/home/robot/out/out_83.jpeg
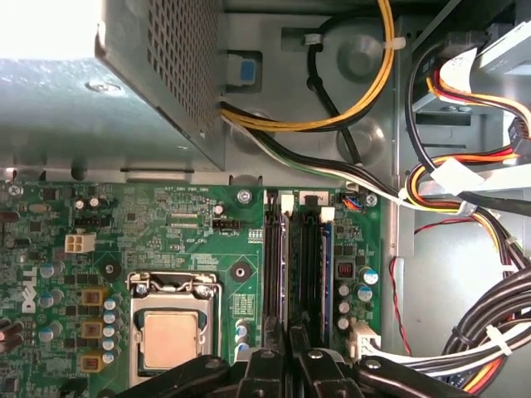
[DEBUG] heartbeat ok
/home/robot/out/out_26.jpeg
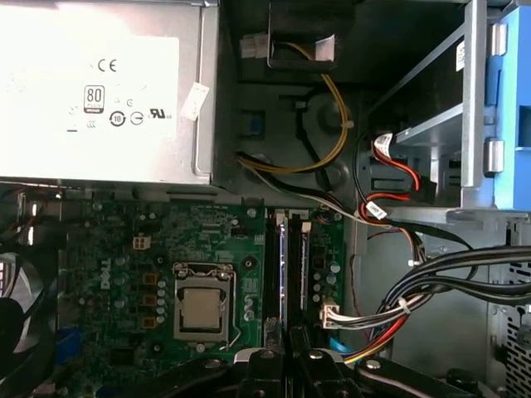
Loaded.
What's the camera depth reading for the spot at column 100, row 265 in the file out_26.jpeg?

27.8 cm

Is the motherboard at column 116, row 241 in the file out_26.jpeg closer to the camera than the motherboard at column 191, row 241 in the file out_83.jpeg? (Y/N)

N

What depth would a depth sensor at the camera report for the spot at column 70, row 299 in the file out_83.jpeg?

18.7 cm

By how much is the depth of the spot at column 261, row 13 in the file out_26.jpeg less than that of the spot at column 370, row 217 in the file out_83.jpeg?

3.1 cm

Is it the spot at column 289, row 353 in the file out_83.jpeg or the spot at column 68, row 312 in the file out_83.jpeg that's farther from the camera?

the spot at column 68, row 312 in the file out_83.jpeg

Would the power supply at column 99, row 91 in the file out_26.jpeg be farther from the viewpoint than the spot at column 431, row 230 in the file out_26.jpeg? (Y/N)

N

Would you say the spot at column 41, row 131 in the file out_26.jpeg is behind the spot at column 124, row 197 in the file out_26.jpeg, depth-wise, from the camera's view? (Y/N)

N

